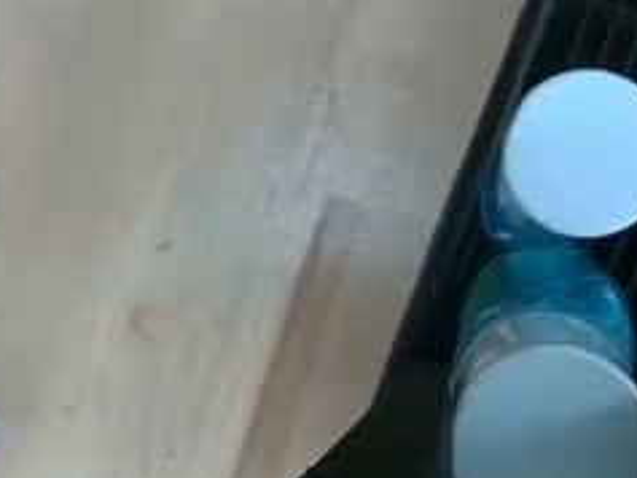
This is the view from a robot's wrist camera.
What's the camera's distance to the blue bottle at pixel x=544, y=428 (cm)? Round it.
about 9 cm
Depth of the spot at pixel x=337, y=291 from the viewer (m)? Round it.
about 0.23 m
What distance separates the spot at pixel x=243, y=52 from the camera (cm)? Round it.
about 23 cm
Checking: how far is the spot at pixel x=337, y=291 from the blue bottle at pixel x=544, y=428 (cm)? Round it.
about 14 cm
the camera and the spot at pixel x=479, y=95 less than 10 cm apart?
nope
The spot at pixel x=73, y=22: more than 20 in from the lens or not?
nope
